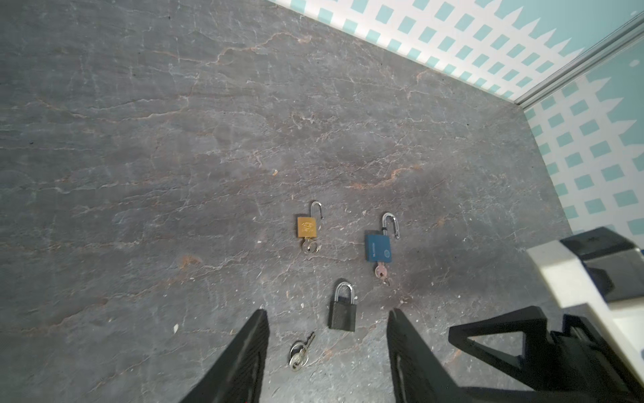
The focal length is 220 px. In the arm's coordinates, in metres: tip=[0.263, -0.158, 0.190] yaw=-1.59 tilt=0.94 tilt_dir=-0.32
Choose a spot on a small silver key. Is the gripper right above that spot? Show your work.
Small silver key: pixel (299, 352)
Spot straight below the gripper: (263, 310)
Offset right in the picture ≈ 0.043 m
Offset up in the picture ≈ -0.039 m
Picture right, in the arm's axes = (cos(yaw), sin(yaw)) = (cos(-1.59), sin(-1.59)) = (-0.019, -1.000)
Picture up, in the arm's axes = (-sin(yaw), cos(yaw)) = (1.000, -0.019)
Move = offset right · picture right + offset up · picture up = 0.043 · (-0.019, -1.000) + (-0.039) · (1.000, -0.019) = (-0.040, -0.042) m
Goal = tip + move = (0.263, -0.158) + (-0.040, -0.042) = (0.223, -0.200) m
Distance to move = √((-0.040)² + (-0.042)²) = 0.058 m
Lined up (within 0.02 m)? 0.058 ≥ 0.02, so no
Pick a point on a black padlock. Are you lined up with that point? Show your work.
Black padlock: pixel (342, 314)
Spot straight below the gripper: (263, 310)
Offset right in the picture ≈ 0.091 m
Offset up in the picture ≈ -0.005 m
Picture right, in the arm's axes = (cos(yaw), sin(yaw)) = (cos(-1.59), sin(-1.59)) = (-0.019, -1.000)
Picture up, in the arm's axes = (-sin(yaw), cos(yaw)) = (1.000, -0.019)
Move = offset right · picture right + offset up · picture up = 0.091 · (-0.019, -1.000) + (-0.005) · (1.000, -0.019) = (-0.007, -0.091) m
Goal = tip + move = (0.263, -0.158) + (-0.007, -0.091) = (0.256, -0.249) m
Distance to move = √((-0.007)² + (-0.091)²) = 0.091 m
Lined up (within 0.02 m)? 0.091 ≥ 0.02, so no
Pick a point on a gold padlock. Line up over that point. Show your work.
Gold padlock: pixel (306, 227)
Spot straight below the gripper: (263, 310)
Offset right in the picture ≈ 0.044 m
Offset up in the picture ≈ 0.090 m
Picture right, in the arm's axes = (cos(yaw), sin(yaw)) = (cos(-1.59), sin(-1.59)) = (-0.019, -1.000)
Picture up, in the arm's axes = (-sin(yaw), cos(yaw)) = (1.000, -0.019)
Move = offset right · picture right + offset up · picture up = 0.044 · (-0.019, -1.000) + 0.090 · (1.000, -0.019) = (0.089, -0.046) m
Goal = tip + move = (0.263, -0.158) + (0.089, -0.046) = (0.352, -0.204) m
Distance to move = √(0.089² + (-0.046)²) = 0.100 m
Lined up to begin with (within 0.02 m)? 0.100 ≥ 0.02, so no
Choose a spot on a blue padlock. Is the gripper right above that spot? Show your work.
Blue padlock: pixel (378, 248)
Spot straight below the gripper: (263, 310)
Offset right in the picture ≈ 0.148 m
Offset up in the picture ≈ 0.071 m
Picture right, in the arm's axes = (cos(yaw), sin(yaw)) = (cos(-1.59), sin(-1.59)) = (-0.019, -1.000)
Picture up, in the arm's axes = (-sin(yaw), cos(yaw)) = (1.000, -0.019)
Move = offset right · picture right + offset up · picture up = 0.148 · (-0.019, -1.000) + 0.071 · (1.000, -0.019) = (0.068, -0.149) m
Goal = tip + move = (0.263, -0.158) + (0.068, -0.149) = (0.331, -0.307) m
Distance to move = √(0.068² + (-0.149)²) = 0.164 m
Lined up (within 0.02 m)? 0.164 ≥ 0.02, so no
